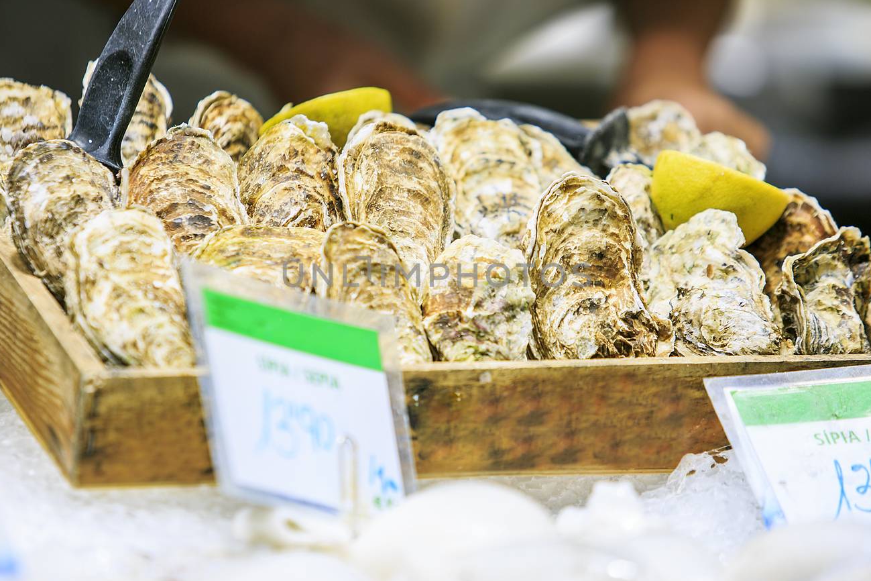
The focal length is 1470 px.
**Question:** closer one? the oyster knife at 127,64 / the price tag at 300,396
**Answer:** The price tag, it seems.

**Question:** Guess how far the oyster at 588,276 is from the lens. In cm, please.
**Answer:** I'd estimate 74.8 cm.

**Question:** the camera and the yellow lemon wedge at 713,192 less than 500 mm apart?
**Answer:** no

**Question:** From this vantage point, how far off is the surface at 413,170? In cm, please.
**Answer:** It's roughly 79.4 cm from the lens.

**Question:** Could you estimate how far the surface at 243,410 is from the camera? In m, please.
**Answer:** 0.609 m, roughly.

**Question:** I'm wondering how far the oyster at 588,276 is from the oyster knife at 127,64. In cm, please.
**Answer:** My estimate is 26.7 cm.

